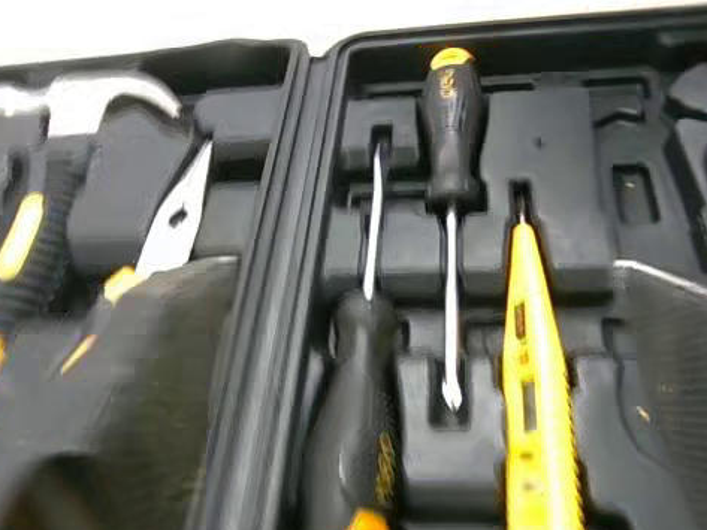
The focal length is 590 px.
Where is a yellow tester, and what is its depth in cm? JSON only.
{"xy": [540, 415], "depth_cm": 15.5}
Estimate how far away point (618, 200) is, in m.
0.217
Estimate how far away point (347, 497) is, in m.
0.152
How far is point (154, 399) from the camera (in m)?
0.068
